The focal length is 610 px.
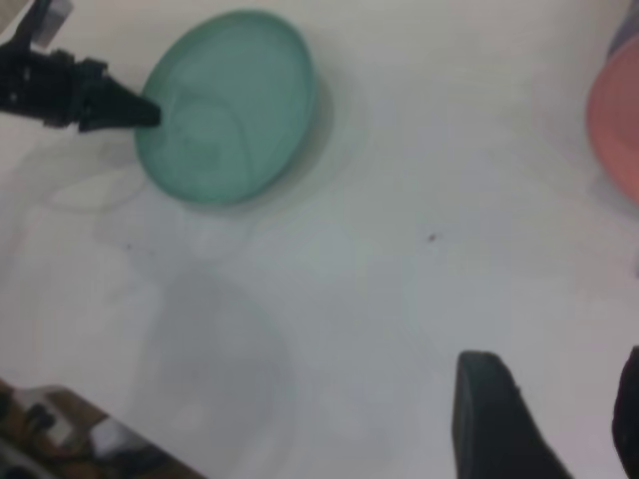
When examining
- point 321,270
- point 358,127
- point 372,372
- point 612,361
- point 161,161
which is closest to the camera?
point 612,361

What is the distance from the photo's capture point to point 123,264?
0.590 meters

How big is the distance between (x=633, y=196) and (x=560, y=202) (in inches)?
2.23

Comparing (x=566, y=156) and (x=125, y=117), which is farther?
(x=125, y=117)

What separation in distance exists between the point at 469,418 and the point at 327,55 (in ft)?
1.896

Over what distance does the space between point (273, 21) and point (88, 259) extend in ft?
1.001

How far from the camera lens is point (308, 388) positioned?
467mm

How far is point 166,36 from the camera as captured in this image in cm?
73.9

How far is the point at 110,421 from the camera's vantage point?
0.512m

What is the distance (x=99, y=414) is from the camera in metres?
0.518

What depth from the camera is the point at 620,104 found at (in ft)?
1.273

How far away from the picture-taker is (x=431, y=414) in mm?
427

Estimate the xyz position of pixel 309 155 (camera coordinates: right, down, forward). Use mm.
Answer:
(-5, -86, 580)

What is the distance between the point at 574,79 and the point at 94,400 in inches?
19.49

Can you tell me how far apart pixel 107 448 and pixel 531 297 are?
1.166ft

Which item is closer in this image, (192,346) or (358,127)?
(192,346)

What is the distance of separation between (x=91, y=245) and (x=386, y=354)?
33.1cm

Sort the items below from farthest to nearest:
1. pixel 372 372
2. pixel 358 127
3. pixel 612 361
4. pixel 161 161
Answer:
pixel 161 161 → pixel 358 127 → pixel 372 372 → pixel 612 361

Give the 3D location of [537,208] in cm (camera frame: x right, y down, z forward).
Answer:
(17.4, -2.8, 47.6)

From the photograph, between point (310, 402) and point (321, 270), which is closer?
point (310, 402)

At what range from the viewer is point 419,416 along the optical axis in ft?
1.407

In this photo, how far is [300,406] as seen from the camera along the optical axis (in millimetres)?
462

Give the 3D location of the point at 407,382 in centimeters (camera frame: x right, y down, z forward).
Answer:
(6.8, 10.1, 44.3)
